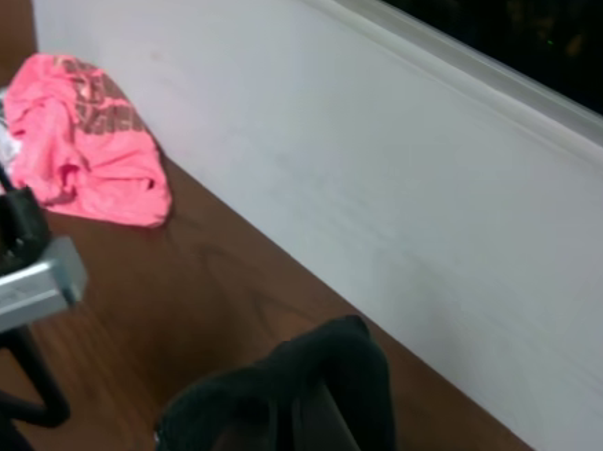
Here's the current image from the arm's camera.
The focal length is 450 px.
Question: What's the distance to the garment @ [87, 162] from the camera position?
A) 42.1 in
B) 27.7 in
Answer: B

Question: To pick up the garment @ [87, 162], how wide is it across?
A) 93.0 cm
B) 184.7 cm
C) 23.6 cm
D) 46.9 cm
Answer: C

